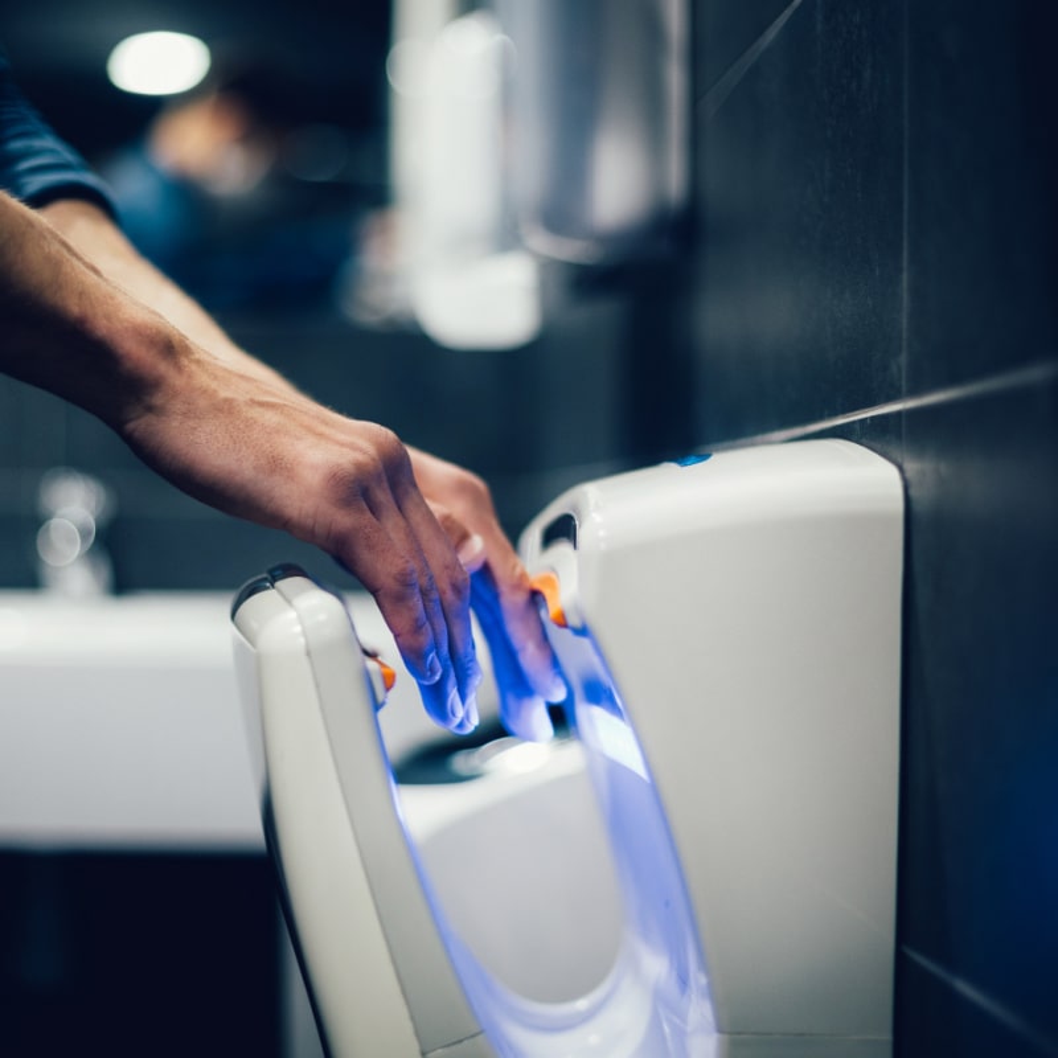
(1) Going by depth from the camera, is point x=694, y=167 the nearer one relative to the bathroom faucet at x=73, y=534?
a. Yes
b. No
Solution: a. Yes
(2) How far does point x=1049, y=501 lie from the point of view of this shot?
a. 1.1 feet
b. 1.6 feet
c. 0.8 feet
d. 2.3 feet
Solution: d. 2.3 feet
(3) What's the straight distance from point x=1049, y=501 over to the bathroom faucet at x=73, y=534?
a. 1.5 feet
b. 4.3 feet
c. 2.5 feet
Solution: b. 4.3 feet
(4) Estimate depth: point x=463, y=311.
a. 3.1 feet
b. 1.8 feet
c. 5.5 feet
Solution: c. 5.5 feet
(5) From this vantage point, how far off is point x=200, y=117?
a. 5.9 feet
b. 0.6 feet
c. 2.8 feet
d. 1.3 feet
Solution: a. 5.9 feet
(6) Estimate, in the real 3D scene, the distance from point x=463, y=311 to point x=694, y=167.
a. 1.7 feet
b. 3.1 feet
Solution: a. 1.7 feet
